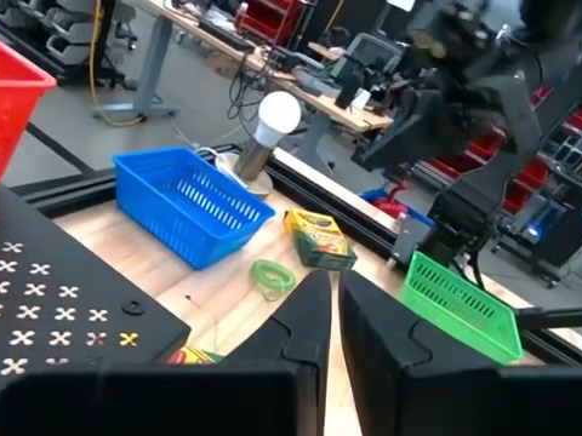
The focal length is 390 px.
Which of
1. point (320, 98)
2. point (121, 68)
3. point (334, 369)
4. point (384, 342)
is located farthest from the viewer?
point (121, 68)

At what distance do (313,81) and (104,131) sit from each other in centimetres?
126.8

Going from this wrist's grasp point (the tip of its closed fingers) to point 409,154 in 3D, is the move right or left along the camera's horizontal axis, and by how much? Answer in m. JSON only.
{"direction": "right", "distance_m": 0.089}

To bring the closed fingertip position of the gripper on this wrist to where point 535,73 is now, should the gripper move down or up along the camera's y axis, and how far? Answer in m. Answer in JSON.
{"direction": "up", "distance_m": 0.141}

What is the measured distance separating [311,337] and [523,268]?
4.05 m

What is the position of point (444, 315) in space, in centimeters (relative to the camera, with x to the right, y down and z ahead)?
(17.9, 11.4, 45.1)

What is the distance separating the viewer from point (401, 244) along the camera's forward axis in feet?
2.07

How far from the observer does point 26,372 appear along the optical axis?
124 mm

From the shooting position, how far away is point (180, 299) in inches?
14.31

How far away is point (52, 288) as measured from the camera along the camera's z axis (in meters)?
0.15

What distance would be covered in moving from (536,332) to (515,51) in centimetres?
46.1

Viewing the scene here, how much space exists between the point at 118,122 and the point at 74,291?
8.526 feet

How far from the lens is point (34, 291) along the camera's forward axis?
0.487ft

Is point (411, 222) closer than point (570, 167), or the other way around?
point (411, 222)

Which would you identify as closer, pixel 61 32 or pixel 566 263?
pixel 61 32

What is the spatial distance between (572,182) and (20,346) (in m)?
4.17

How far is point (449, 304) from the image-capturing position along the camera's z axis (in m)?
0.55

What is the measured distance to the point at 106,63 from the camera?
2743mm

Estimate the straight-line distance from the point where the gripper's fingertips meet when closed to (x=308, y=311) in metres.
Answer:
0.03

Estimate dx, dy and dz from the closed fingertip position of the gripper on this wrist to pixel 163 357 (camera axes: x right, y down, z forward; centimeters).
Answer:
(-6.2, 3.4, 4.3)

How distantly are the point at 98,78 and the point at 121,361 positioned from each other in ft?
10.12

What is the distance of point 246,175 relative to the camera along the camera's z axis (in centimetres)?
58.1

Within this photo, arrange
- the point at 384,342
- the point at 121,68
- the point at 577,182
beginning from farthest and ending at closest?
the point at 577,182
the point at 121,68
the point at 384,342

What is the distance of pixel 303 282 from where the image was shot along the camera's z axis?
0.313 feet

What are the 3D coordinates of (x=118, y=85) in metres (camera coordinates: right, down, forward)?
(-1.275, -0.981, 2.926)

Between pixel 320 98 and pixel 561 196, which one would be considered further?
pixel 561 196

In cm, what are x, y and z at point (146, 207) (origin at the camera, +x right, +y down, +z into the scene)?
(-14.6, -1.0, 40.1)
